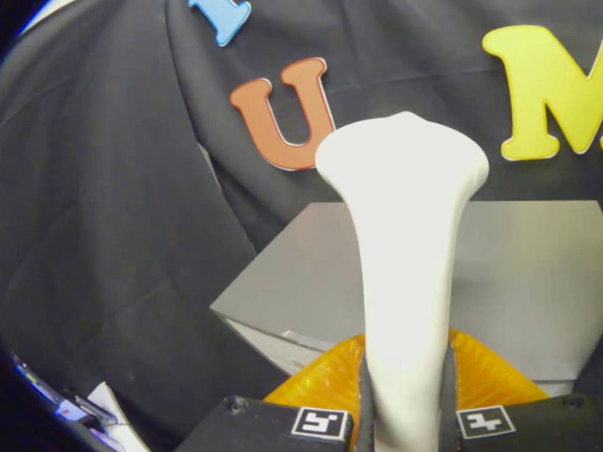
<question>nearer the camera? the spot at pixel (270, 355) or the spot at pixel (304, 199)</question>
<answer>The spot at pixel (270, 355)</answer>
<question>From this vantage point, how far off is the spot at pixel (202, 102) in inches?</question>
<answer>Approximately 29.8 in</answer>
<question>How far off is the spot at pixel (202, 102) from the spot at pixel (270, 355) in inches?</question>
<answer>Approximately 29.1 in</answer>
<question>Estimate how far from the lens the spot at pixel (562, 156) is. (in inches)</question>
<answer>Approximately 15.1 in</answer>
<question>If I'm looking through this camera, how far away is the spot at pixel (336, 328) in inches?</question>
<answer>Approximately 11.5 in</answer>
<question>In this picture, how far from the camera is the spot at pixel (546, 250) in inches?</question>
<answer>Approximately 10.0 in</answer>
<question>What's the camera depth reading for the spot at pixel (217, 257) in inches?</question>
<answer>Approximately 35.4 in</answer>
